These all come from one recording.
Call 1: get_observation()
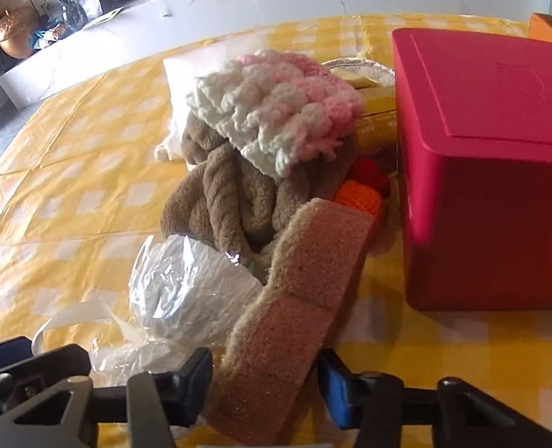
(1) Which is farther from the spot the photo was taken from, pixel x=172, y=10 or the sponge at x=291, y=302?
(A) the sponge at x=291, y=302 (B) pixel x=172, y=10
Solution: B
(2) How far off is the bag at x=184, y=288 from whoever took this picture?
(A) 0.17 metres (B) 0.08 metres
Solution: A
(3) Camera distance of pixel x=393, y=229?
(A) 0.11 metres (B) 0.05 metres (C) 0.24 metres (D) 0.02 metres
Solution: C
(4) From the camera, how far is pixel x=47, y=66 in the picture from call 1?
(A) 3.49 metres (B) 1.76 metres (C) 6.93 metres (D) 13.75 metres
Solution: B
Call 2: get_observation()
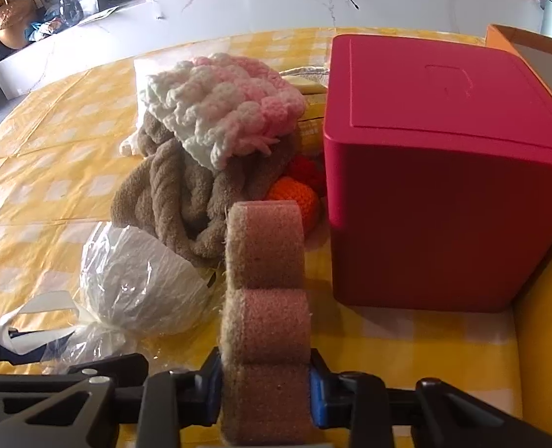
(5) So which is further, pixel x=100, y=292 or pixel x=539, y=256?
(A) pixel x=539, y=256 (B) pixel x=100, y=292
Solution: B
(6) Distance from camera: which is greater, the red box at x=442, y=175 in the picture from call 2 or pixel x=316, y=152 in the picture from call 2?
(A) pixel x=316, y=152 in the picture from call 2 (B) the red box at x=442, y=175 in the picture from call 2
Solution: A
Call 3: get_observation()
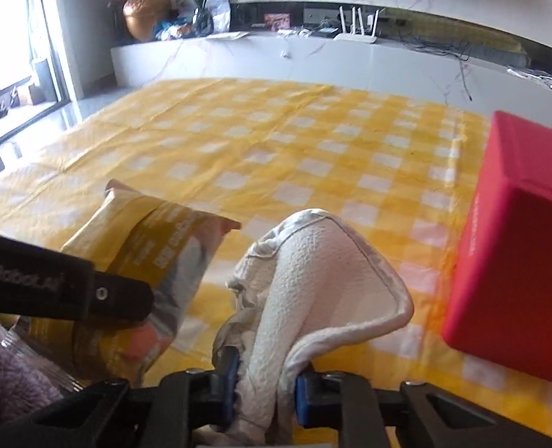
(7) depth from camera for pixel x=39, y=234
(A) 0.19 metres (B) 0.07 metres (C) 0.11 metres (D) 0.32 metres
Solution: D
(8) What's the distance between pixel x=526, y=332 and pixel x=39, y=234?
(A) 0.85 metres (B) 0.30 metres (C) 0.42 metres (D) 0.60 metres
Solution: C
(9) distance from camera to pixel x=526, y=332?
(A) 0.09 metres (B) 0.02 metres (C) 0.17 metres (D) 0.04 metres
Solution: C
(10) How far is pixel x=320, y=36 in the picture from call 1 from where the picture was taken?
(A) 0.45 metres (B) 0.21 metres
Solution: A
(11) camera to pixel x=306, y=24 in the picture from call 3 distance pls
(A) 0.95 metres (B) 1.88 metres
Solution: B
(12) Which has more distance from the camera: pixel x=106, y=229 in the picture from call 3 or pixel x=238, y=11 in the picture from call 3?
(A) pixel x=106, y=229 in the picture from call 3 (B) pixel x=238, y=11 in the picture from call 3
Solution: B
